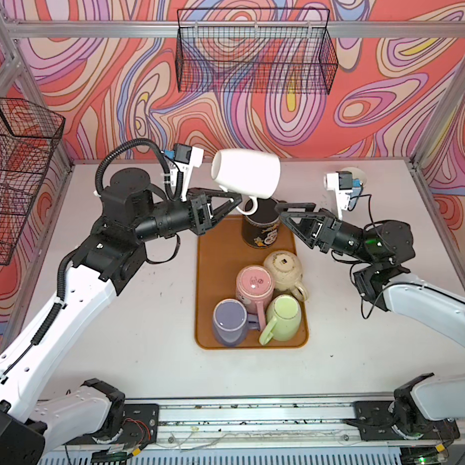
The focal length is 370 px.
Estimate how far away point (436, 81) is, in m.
1.060
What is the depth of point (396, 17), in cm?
91.9
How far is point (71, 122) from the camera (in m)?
1.147
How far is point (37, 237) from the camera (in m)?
1.090
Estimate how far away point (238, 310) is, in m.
0.820
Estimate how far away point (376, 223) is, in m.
0.645
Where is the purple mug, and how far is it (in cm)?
(231, 318), 81.2 cm
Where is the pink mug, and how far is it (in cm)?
(255, 283), 83.1 cm
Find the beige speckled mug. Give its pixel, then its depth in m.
(285, 267), 0.882 m
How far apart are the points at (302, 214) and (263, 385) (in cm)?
42.4
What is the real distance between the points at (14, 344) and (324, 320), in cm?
68.2
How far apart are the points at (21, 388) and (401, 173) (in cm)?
119.1
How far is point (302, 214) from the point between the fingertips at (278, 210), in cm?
5.8
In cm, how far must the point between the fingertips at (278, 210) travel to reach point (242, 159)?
12.7
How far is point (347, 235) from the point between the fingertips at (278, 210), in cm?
13.1
